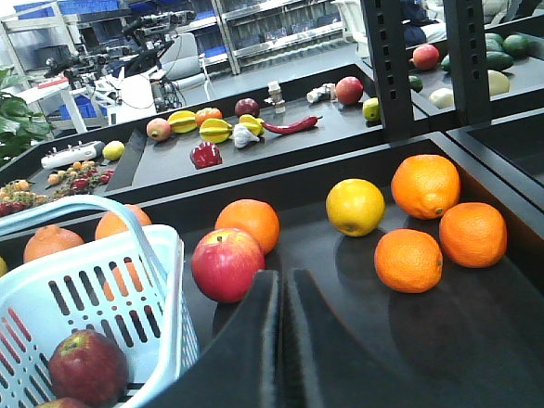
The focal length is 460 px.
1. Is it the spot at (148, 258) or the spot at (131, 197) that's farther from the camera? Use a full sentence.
Between the spot at (148, 258) and the spot at (131, 197), the one lying at greater depth is the spot at (131, 197).
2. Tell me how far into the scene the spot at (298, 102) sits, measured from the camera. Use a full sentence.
Judging by eye, the spot at (298, 102) is 152.5 cm from the camera.
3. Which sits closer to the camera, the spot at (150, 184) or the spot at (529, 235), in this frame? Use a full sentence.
Of the spot at (150, 184) and the spot at (529, 235), the camera is closer to the spot at (529, 235).
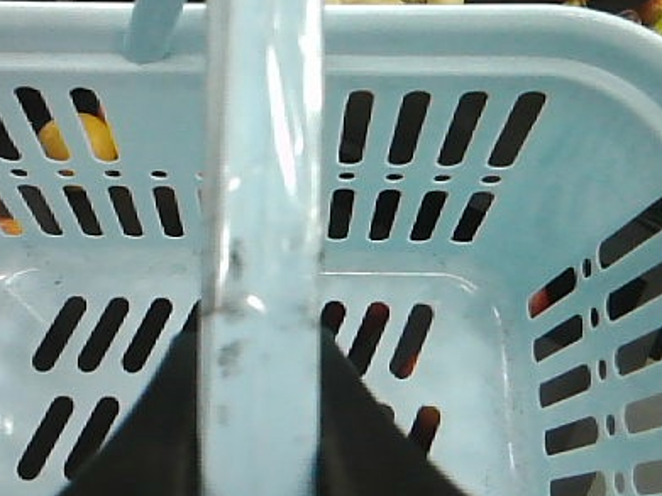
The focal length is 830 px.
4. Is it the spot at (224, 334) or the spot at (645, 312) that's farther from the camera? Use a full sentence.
Between the spot at (224, 334) and the spot at (645, 312), the one lying at greater depth is the spot at (645, 312).
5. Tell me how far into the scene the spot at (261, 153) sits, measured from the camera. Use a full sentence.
Judging by eye, the spot at (261, 153) is 9.5 cm from the camera.
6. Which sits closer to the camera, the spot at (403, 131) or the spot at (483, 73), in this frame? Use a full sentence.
Of the spot at (403, 131) and the spot at (483, 73), the camera is closer to the spot at (483, 73).
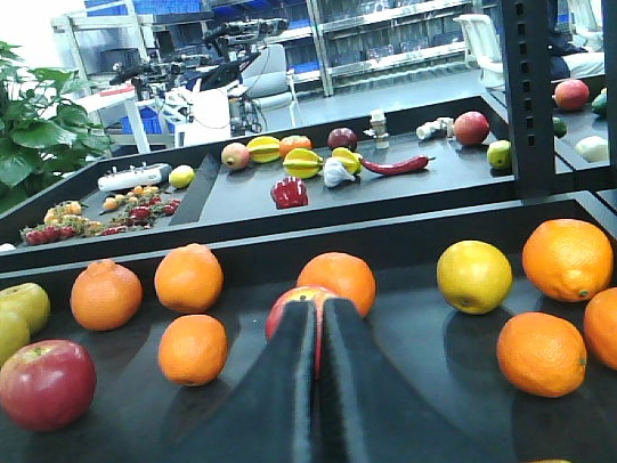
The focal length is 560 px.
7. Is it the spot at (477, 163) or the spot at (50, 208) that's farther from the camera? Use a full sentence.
Between the spot at (477, 163) and the spot at (50, 208), the one lying at greater depth is the spot at (50, 208).
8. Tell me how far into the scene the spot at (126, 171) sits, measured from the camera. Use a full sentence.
Judging by eye, the spot at (126, 171) is 156.7 cm from the camera.
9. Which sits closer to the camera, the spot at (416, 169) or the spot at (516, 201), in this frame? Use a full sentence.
Of the spot at (416, 169) and the spot at (516, 201), the camera is closer to the spot at (516, 201).
